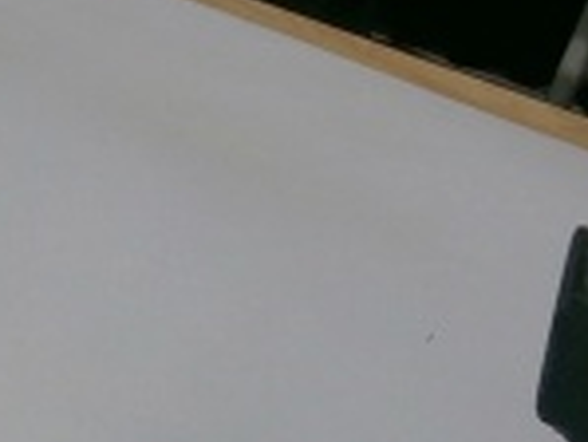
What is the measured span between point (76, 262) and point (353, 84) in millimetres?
216

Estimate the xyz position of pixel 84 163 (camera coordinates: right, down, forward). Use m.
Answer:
(-0.080, -0.022, 0.322)

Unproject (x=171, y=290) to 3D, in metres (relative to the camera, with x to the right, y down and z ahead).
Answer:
(-0.039, 0.022, 0.270)

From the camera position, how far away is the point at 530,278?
326 millimetres

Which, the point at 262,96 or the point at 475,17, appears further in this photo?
the point at 475,17

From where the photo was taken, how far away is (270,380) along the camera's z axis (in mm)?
247

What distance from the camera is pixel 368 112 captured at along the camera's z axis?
418 millimetres

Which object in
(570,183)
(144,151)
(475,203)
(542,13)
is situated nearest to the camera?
(144,151)

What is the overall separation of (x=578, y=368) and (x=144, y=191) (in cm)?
23.6

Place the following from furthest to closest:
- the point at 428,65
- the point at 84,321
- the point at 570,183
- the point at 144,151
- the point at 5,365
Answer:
the point at 428,65 > the point at 570,183 > the point at 144,151 > the point at 84,321 > the point at 5,365

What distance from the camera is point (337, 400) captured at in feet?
0.810

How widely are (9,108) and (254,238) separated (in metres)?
0.124

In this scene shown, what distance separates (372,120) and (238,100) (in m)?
0.062

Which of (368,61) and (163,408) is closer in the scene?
(163,408)

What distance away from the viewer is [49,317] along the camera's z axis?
0.801ft

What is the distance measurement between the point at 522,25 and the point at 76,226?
1.431 metres

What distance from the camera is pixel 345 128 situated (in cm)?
39.9

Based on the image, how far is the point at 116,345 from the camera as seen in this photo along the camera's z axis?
0.795 feet

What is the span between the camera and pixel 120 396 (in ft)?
0.741

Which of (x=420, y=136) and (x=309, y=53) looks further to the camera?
(x=309, y=53)

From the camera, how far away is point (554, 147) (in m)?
0.429

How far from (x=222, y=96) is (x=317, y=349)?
0.566 feet

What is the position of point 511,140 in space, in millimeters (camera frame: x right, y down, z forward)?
(95, -37, 424)
